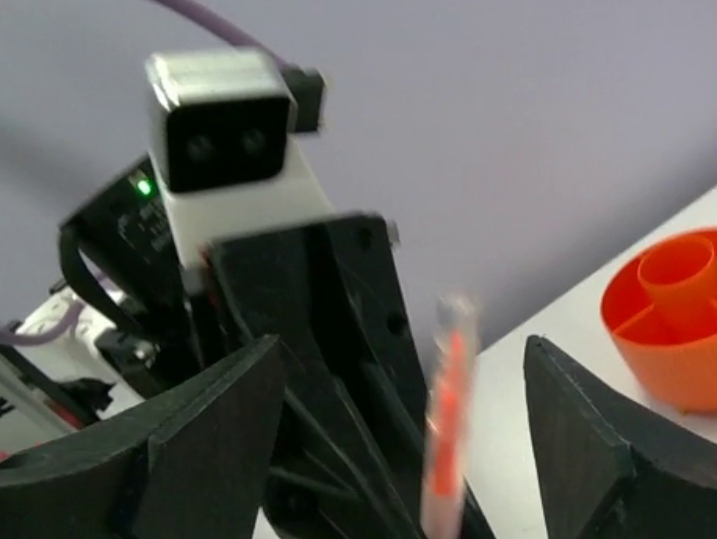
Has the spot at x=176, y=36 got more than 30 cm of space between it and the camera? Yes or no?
yes
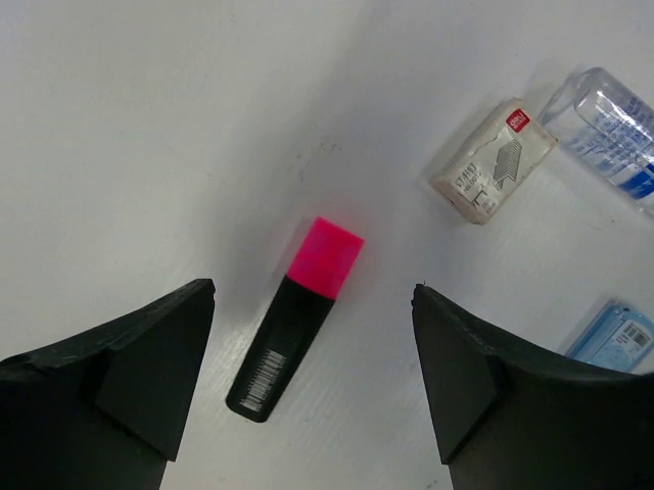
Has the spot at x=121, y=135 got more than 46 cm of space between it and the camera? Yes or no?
no
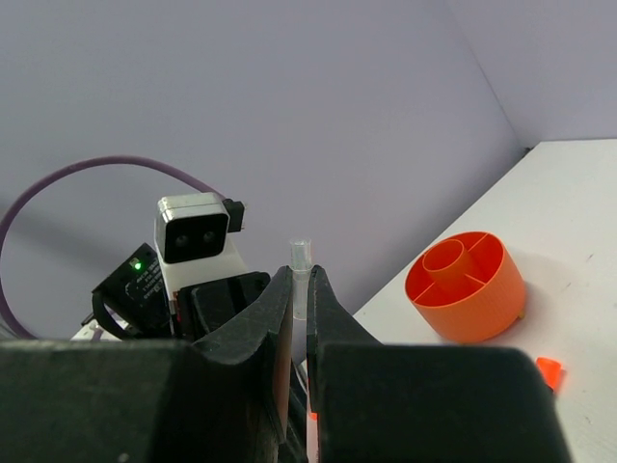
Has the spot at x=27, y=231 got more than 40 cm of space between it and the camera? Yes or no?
yes
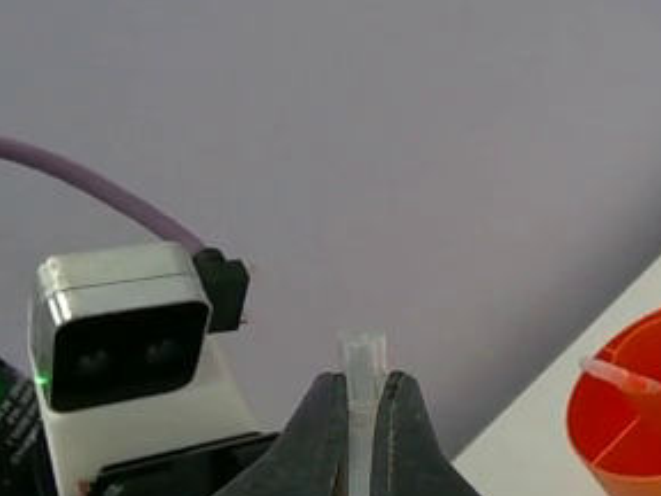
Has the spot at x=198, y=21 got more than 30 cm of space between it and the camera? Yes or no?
yes
